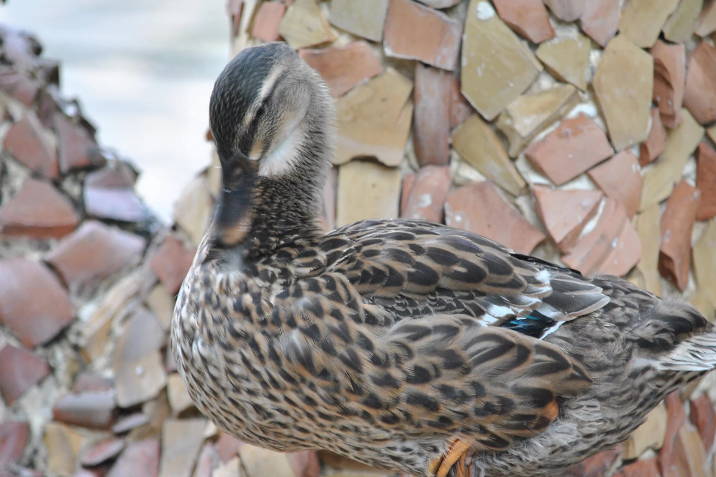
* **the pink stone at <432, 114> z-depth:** 37 in.
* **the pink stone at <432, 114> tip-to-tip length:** 3 in.
